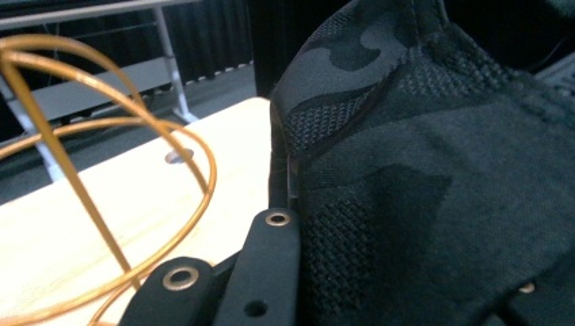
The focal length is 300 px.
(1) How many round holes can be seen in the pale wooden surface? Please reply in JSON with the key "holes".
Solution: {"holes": 1}
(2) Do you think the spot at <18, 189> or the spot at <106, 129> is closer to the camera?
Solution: spot at <18, 189>
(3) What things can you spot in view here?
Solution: A dark camouflage fabric item, an orange cable, a pale wooden surface, black gripper parts and a grey metal frame in the background.
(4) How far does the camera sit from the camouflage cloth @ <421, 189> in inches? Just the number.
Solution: 2.4
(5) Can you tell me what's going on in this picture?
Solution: A dark camouflage-patterned fabric item is seen up close beside black gripper parts, with a looping orange cable over a pale wooden surface.
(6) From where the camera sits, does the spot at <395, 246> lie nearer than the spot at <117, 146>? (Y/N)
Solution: Y
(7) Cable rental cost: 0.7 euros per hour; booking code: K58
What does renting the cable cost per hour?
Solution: 0.7 euros
